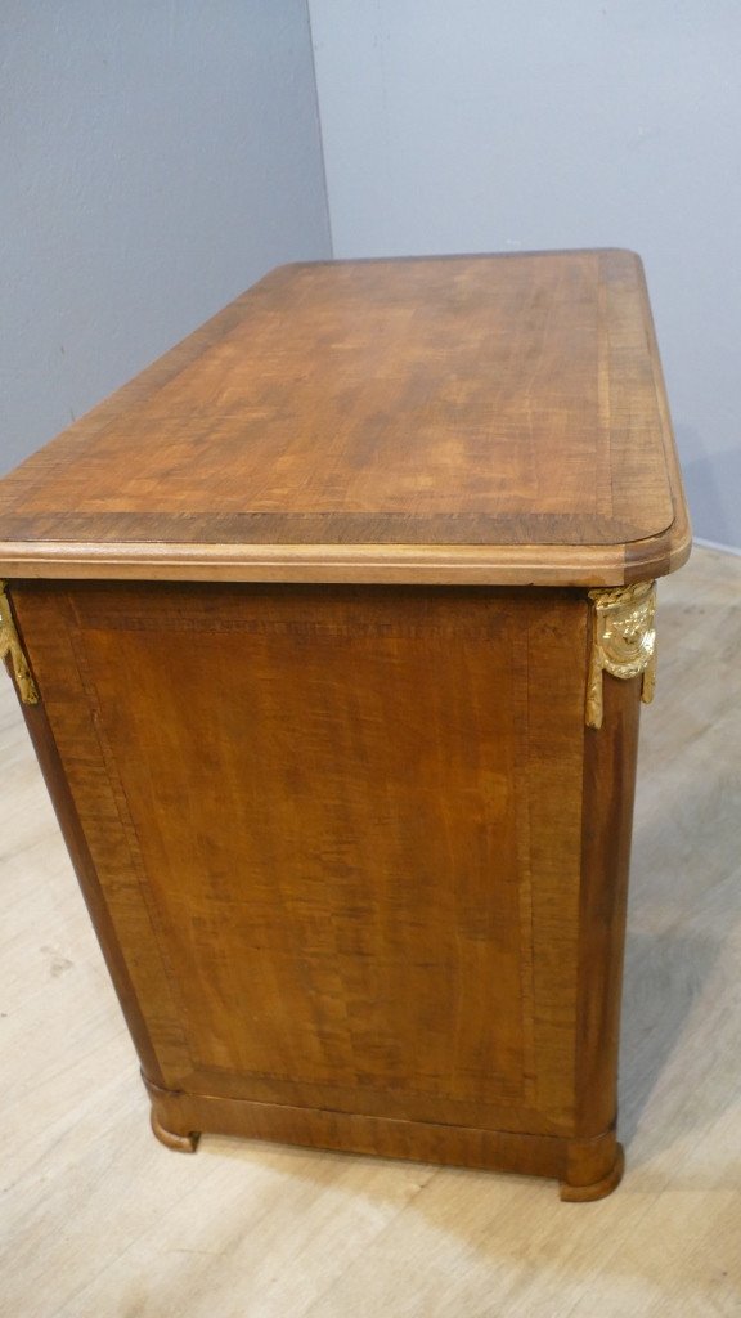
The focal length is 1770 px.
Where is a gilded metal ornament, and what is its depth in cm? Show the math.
Location: (623, 642)
Edges: (600, 726), (638, 582)
Span in pixels = sqrt((638 - 600)^2 + (726 - 582)^2) = 149 px
Physical span: about 14.0 cm
Distance = focal length * physical span / span in pixels = 1770 * 14.0 / 149 = 166.3 cm
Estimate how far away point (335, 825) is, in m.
1.85
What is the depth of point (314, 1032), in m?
2.03
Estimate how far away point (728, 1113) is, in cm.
215.8
